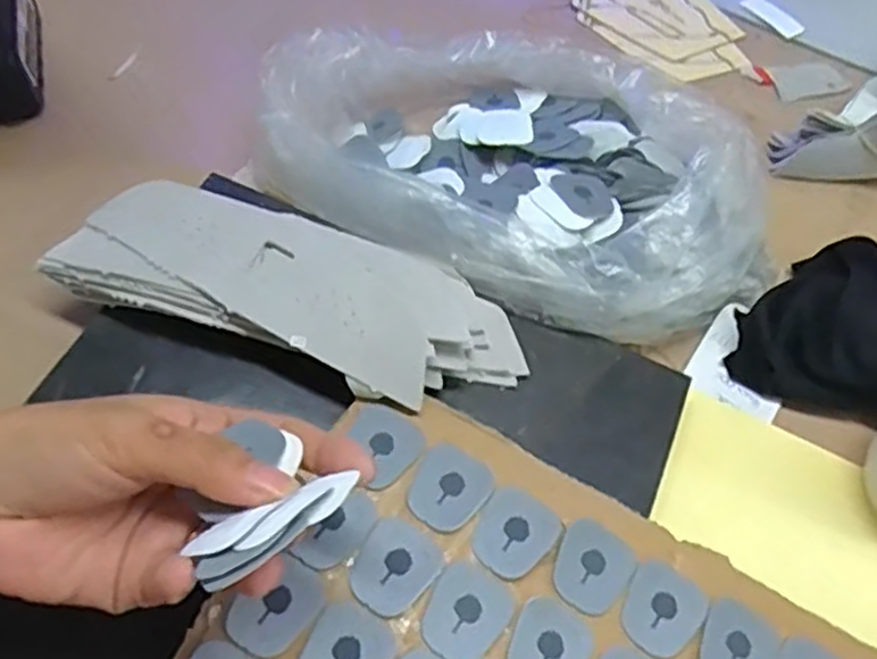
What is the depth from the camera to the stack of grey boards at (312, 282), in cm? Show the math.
Opposite edges: (86, 220), (529, 375)
True size across the line of sight ≈ 24.1 cm
Apparent size = √((529 − 86)² + (375 − 220)²) = 469 px
Focal length ≈ 750 px
Distance from the camera = focal length × true size / apparent size = 750 × 24.1 / 469 = 38.5 cm
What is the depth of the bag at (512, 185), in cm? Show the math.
Opposite edges: (259, 114), (769, 257)
True size across the line of sight ≈ 31.9 cm
Apparent size = √((769 − 259)² + (257 − 114)²) = 530 px
Distance from the camera = focal length × true size / apparent size = 750 × 31.9 / 530 = 45.1 cm
